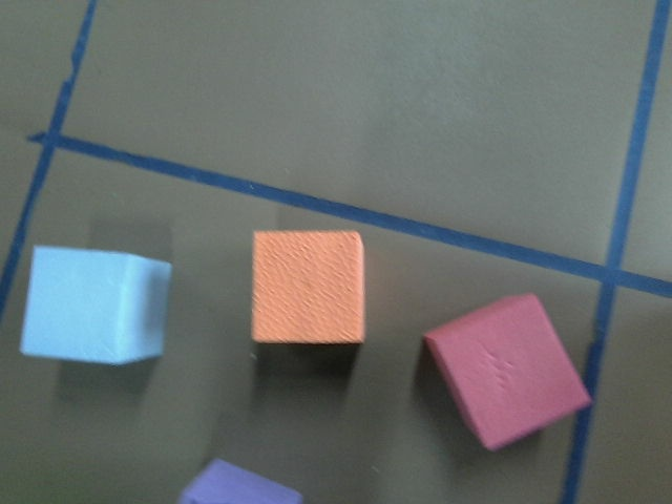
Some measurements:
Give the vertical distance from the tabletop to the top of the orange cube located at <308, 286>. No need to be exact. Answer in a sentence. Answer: It reaches 2 inches.
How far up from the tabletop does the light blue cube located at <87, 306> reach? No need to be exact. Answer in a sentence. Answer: I'd say 2 inches.
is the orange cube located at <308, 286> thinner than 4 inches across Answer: yes
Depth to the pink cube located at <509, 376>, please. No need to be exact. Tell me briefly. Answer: Maybe 10 inches.
